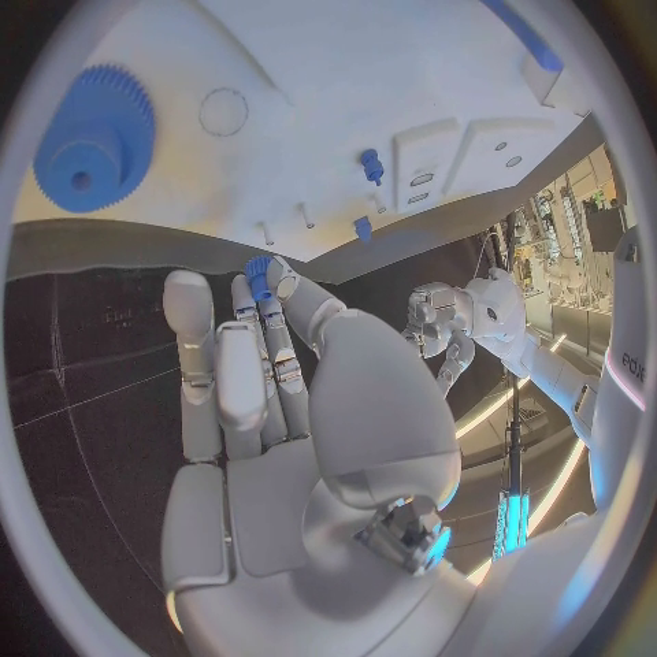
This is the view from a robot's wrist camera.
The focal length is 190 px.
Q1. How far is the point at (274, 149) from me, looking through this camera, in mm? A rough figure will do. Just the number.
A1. 88

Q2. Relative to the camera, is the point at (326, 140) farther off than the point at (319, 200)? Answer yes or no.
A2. No

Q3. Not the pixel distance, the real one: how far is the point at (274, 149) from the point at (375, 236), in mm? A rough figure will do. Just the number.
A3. 252

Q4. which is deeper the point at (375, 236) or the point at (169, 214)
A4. point at (375, 236)

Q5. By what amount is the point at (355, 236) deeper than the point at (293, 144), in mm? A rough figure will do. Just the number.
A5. 186

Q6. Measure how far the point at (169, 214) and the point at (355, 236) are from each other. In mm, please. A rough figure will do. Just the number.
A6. 247

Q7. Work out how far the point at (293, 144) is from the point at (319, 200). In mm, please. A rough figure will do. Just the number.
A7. 71

